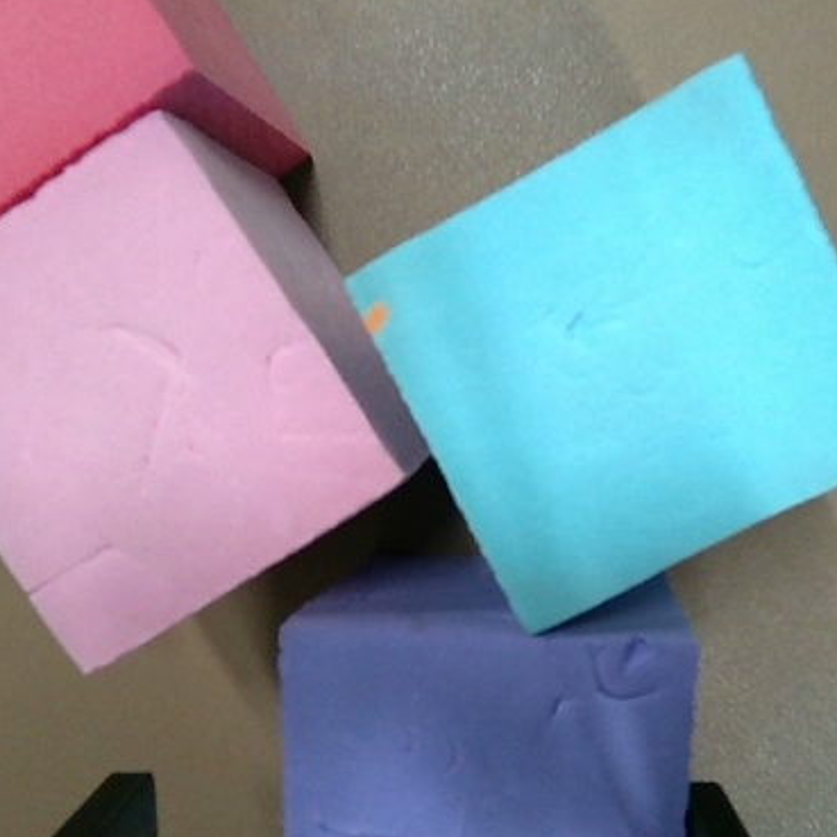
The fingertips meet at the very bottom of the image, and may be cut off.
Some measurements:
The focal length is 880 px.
Can you tell how far the light blue block at (629, 341) is from the camera, in m?
=> Its depth is about 0.122m.
My fingers need to get to the purple block at (488, 810). Left or right, up or down, forward or back, by how much each, in m?
=> The purple block at (488, 810) is 0.013m to the right, 0.016m up and 0.029m back.
In camera terms, does the TCP go up or down to point at the light blue block at (629, 341)?
=> The gripper should go up.
how far left or right do the fingers have to go to be in line with the light blue block at (629, 341)
[m]
=> From here, 0.032m to the right.
